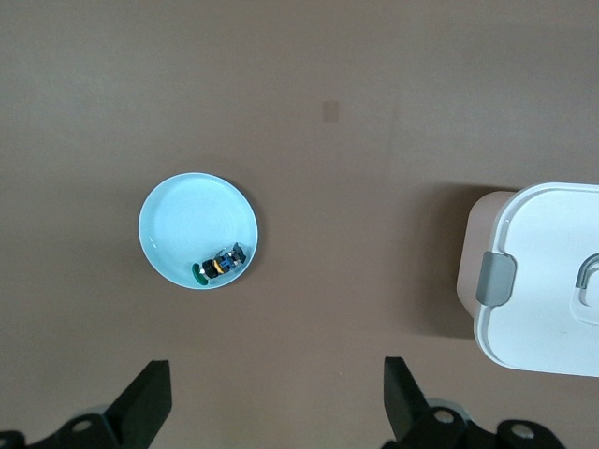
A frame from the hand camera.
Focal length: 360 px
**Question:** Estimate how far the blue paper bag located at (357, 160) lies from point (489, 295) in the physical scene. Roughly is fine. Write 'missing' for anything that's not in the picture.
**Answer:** missing

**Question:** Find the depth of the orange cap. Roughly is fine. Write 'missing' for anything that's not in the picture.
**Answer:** missing

